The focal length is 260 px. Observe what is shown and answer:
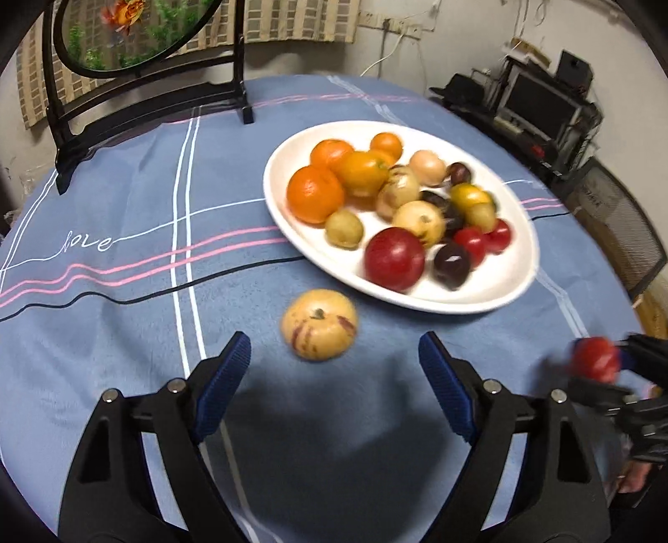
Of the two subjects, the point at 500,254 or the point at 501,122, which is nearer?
the point at 500,254

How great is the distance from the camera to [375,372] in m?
0.138

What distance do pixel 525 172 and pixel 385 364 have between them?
0.424 m

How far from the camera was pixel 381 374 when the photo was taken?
5.42 inches

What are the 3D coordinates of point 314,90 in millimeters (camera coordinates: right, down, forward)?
(-37, -335, 410)

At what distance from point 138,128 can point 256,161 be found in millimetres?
299

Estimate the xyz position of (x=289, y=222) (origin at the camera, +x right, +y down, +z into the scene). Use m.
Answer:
(-0.029, -0.028, 0.166)

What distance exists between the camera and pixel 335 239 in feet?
0.563

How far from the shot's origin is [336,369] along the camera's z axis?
0.452 feet

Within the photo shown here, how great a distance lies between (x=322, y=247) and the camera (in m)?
0.175

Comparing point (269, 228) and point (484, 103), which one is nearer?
point (269, 228)

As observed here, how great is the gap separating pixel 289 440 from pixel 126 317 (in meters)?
0.134

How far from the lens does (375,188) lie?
0.605 feet

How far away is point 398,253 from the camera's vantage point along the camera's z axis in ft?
0.447

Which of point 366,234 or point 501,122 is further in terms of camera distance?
point 501,122

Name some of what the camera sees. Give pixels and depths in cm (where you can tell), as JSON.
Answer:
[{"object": "white oval plate", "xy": [514, 276], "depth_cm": 16.5}, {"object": "black stand", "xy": [138, 63]}, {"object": "red apple", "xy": [595, 359]}, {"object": "tablecloth", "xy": [125, 201], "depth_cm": 19.6}]

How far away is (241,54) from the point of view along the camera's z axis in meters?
0.285

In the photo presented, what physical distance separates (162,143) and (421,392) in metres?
0.408
